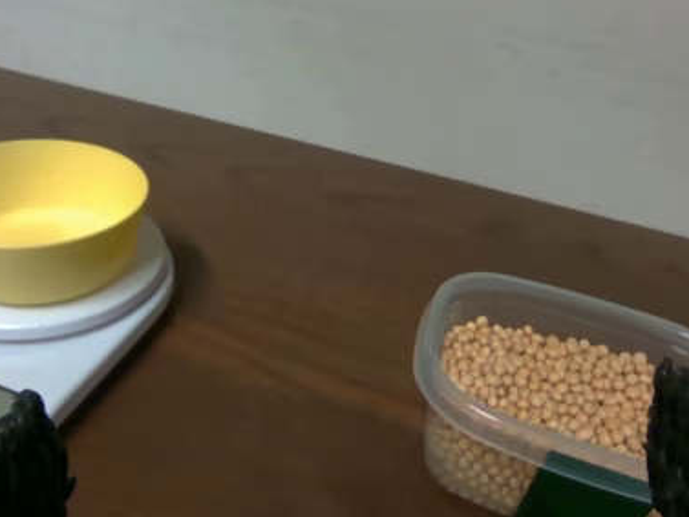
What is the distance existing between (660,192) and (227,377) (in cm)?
47.0

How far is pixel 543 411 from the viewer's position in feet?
0.926

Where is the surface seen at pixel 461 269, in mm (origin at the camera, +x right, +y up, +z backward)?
(92, -8, -472)

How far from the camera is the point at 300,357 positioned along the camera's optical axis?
36.2 centimetres

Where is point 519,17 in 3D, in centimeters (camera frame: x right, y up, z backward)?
(16.2, 22.3, -53.8)

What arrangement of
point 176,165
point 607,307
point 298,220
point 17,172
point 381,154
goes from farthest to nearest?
point 381,154
point 176,165
point 298,220
point 17,172
point 607,307

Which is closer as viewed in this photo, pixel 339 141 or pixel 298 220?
pixel 298 220

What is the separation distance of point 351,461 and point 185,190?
0.297m

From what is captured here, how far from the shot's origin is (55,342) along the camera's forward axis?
306mm

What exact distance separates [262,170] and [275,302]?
0.667 feet

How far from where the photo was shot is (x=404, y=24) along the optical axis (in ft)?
1.847

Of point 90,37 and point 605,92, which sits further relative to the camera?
point 90,37

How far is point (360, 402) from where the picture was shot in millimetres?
338

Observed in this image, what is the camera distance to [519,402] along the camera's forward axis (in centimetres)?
28.5

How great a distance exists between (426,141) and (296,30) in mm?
174

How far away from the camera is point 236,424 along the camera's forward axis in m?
0.312

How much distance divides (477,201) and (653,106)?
0.599 feet

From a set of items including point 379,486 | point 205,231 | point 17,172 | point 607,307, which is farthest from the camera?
point 205,231

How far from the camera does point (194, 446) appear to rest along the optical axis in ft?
0.973

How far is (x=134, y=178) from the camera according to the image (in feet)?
1.130

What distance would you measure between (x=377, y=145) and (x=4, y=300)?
414 millimetres

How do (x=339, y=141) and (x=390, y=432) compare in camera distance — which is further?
(x=339, y=141)

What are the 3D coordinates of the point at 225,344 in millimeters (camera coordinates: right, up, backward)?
(-72, -52, -361)
